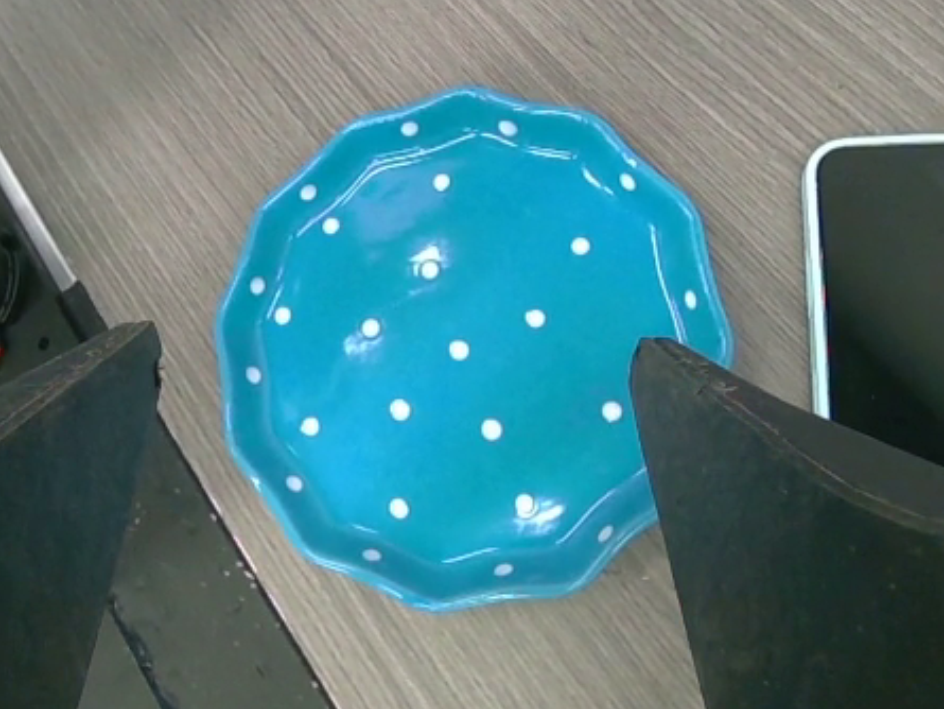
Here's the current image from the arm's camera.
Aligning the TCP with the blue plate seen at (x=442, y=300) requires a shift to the right.
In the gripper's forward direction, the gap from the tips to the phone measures 0.090m.
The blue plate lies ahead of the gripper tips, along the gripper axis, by 0.118m.
